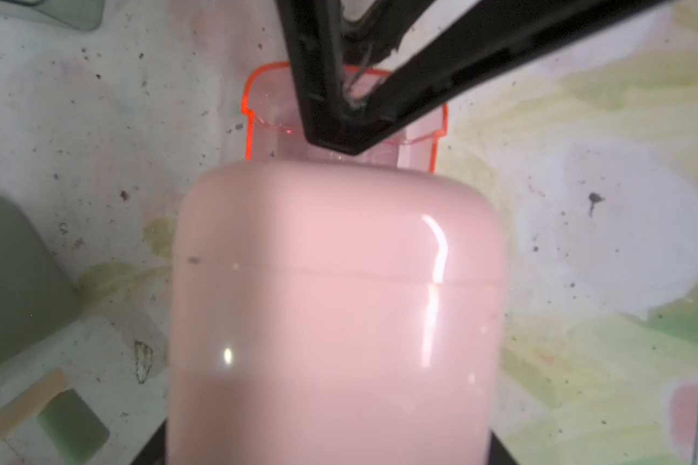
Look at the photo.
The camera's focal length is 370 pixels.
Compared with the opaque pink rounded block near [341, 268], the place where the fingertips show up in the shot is lower.
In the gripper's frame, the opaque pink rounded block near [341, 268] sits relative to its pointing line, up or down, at 55mm up.
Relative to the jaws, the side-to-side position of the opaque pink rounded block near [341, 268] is 3mm to the right.
